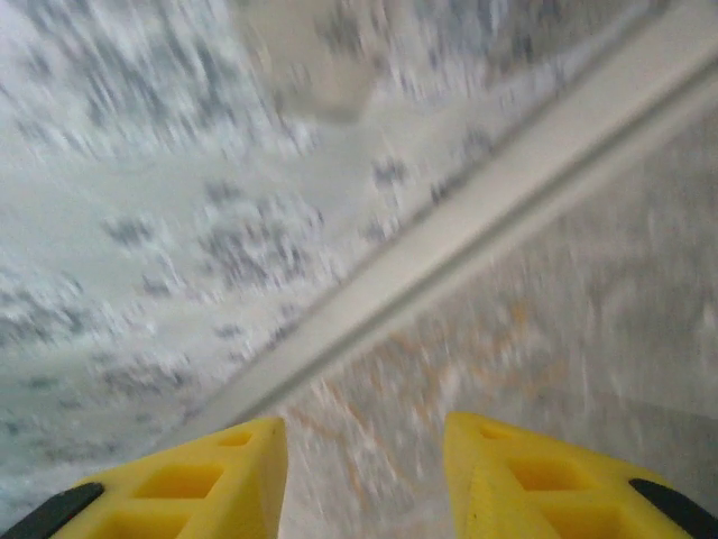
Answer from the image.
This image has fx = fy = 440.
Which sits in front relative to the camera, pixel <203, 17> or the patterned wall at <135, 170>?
Pixel <203, 17>, I think.
